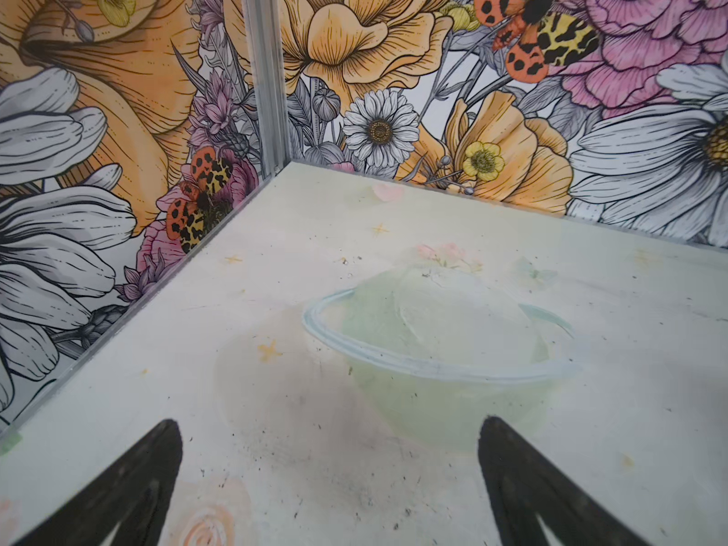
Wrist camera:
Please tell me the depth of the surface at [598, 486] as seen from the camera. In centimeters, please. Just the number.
24.4
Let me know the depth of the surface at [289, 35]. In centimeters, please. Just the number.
45.9
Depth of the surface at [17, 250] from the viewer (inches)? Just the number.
9.2
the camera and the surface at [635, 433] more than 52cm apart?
No.
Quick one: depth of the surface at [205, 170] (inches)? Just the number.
16.7
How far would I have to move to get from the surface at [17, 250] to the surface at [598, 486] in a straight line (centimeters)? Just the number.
49.0
